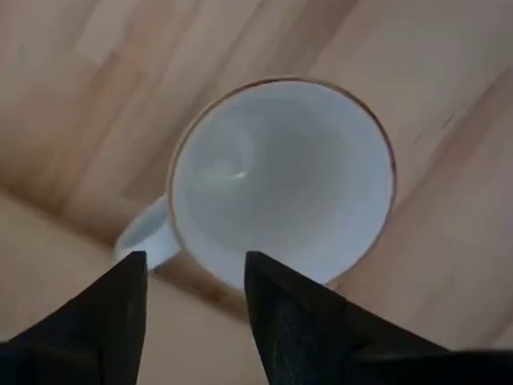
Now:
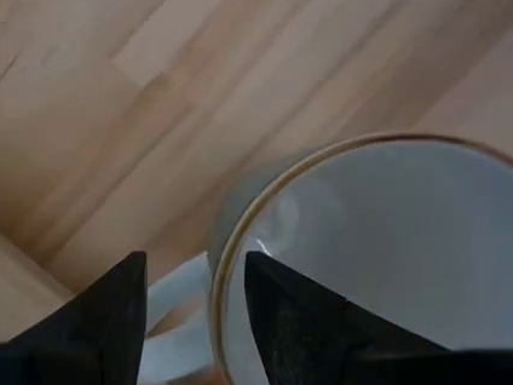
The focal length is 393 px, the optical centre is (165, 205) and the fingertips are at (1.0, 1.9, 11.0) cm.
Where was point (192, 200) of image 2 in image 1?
[158, 145]
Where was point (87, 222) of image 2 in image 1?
[84, 177]
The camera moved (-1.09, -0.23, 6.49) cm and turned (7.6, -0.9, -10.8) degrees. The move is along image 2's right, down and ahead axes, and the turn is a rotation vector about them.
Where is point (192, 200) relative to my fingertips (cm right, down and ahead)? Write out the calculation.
Match in image 1: (158, 145)
Lens distortion: small, but the shift is too small to rely on once the turn is undone
Depth ≈ 21.6 cm
Right of the camera = (x − centre x) × depth / focal length = (192 − 165) × 21.6 / 393 = 1.5 cm
Down from the camera = (y − centre y) × depth / focal length = (200 − 205) × 21.6 / 393 = -0.3 cm
From the fingertips = (right, down, depth) − fingertips = (1.5, -0.3, 21.6) − (1.0, 1.9, 11.0) = (0.5, -2.2, 10.6) cm
Would closing now pinch that exact spot? no
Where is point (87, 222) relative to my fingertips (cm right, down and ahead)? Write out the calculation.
Match in image 1: (84, 177)
Lens distortion: small
Without the rotation = (84, 177) rotated by (-7.6, 0.9, 10.8) degrees = (92, 215)
Parallax in y = 215 − 222 = -7 px, too small to triangulate
Depth ≈ 21.9 cm
Right of the camera = (x − centre x) × depth / focal length = (87 − 165) × 21.9 / 393 = -4.3 cm
Down from the camera = (y − centre y) × depth / focal length = (222 − 205) × 21.9 / 393 = 0.9 cm
From the fingertips = (right, down, depth) − fingertips = (-4.3, 0.9, 21.9) − (1.0, 1.9, 11.0) = (-5.3, -1.0, 10.9) cm
Would closing now pinch that exact spot? no
